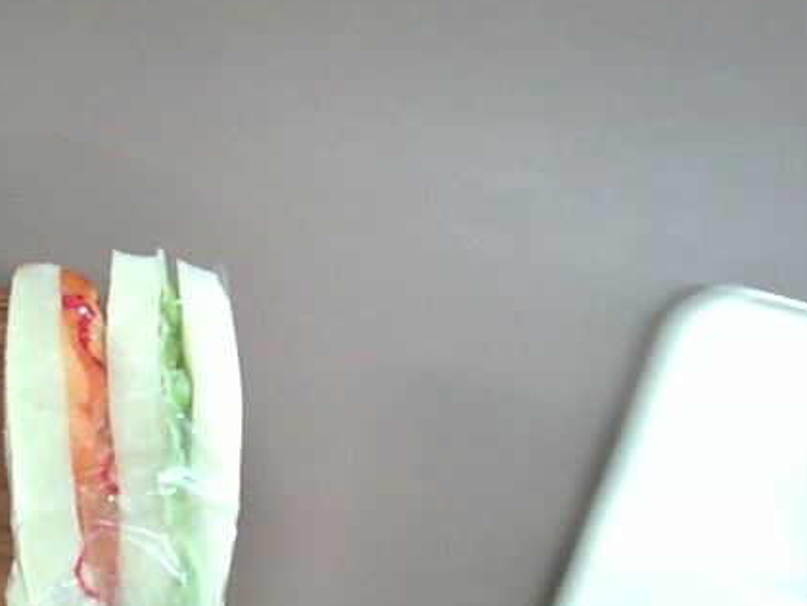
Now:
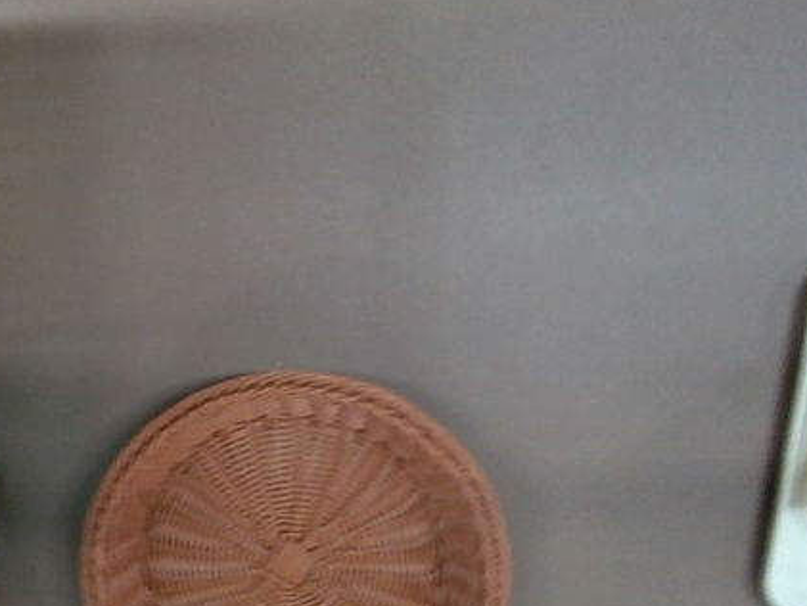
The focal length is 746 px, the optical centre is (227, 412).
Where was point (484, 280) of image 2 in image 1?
[253, 217]
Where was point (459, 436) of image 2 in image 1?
hidden
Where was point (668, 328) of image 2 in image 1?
[475, 334]
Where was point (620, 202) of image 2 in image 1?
[446, 151]
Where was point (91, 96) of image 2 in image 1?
out of view
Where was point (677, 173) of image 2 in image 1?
[526, 129]
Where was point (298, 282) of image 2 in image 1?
[12, 165]
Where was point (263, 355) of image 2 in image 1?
out of view
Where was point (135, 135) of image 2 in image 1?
out of view
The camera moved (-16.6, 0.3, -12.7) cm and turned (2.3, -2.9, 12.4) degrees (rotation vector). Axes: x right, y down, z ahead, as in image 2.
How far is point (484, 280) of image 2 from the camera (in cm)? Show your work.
Same point in image 1: (253, 217)
Lens distortion: small
With the camera's turn undone = (253, 217) rotated by (-2.3, 2.9, -12.4) degrees = (251, 243)
Parallax in x = 251 − 484 = -233 px
Pixels from centre = 251 − 227 = 24 px
Depth = (focal length × move right − pixels from centre × move ahead) / parallax = (746 × (-16.6) − 24 × (-12.7)) / (-233) = (-12383.6 − (-304.8)) / (-233) = -12078.8 / (-233) = 51.8 cm
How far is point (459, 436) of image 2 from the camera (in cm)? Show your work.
Same point in image 1: hidden, so can't triangulate
Depth ≈ 53.9 cm
